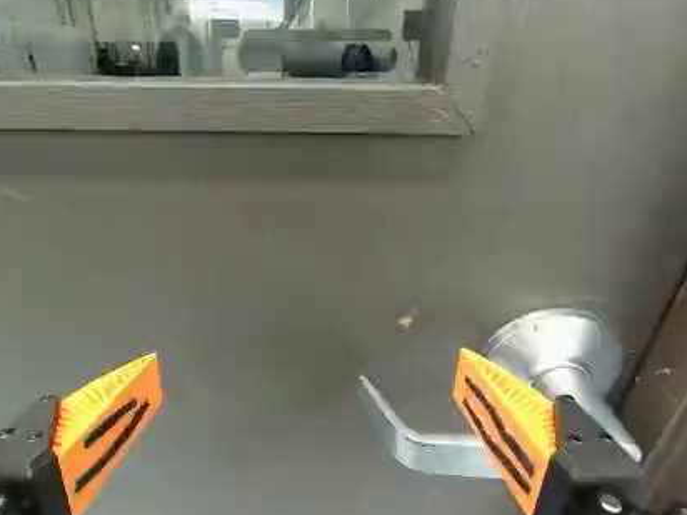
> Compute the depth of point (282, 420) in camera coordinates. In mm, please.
275 millimeters.
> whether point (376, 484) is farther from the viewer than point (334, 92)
Yes.
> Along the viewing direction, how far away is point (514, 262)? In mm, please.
236 millimeters.
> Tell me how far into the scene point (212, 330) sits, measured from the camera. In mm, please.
242 millimeters.
